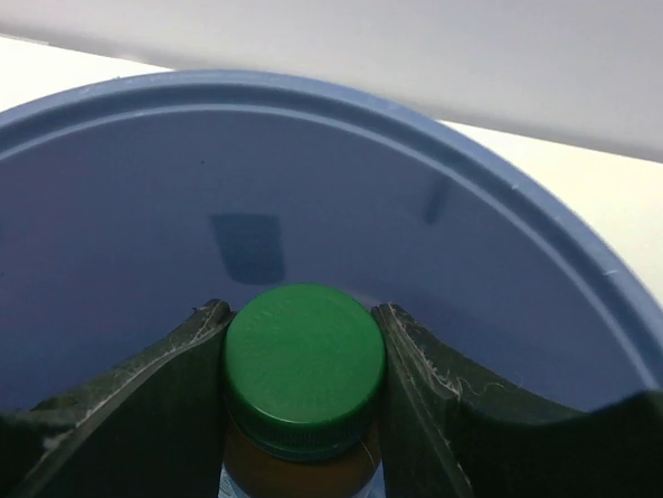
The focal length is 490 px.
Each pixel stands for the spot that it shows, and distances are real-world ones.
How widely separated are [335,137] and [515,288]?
0.070m

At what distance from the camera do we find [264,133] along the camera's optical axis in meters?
0.155

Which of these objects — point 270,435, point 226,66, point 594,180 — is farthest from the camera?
point 226,66

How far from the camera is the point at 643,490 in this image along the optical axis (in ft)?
0.116

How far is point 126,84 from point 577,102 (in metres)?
0.405

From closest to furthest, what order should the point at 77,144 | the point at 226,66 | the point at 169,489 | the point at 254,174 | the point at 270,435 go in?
the point at 169,489
the point at 270,435
the point at 77,144
the point at 254,174
the point at 226,66

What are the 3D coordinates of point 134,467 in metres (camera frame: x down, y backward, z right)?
(0.029, -0.063, -0.026)

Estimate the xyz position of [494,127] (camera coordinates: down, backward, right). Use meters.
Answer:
(-0.119, -0.482, 0.159)

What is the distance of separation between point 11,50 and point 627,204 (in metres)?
0.653

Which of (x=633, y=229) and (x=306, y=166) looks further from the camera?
(x=633, y=229)

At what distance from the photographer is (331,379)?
10.5cm

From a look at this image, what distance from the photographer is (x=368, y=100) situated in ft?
0.461

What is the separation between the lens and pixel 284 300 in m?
0.118

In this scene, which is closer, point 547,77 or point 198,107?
point 198,107

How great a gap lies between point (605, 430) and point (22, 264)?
0.181 metres

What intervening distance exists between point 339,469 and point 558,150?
44.1 centimetres

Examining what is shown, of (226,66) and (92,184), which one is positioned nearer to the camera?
(92,184)

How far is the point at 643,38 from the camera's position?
364 mm

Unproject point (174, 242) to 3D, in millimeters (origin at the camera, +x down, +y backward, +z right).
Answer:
(-3, -204, -67)

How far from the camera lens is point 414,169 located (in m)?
0.145

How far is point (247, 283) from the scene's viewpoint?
0.249 meters

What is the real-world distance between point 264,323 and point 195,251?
112mm

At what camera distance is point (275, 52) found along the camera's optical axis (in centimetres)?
46.7
